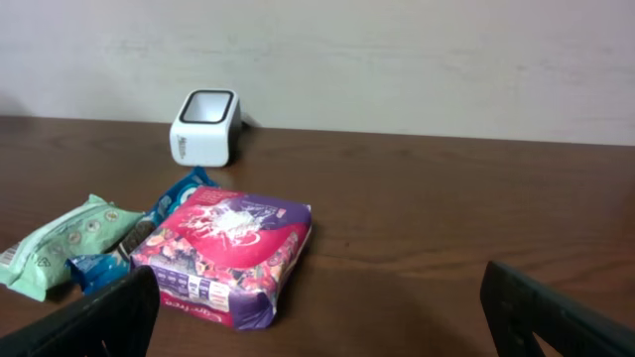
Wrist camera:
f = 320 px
what's the side-to-side gap from the fingers to the mint-green packet
Use cm. No need to be exact.
left: 22 cm
How deep is the mint-green packet relative to the fingertips, in the gripper's pointing direction, in cm? No need to be exact.
19 cm
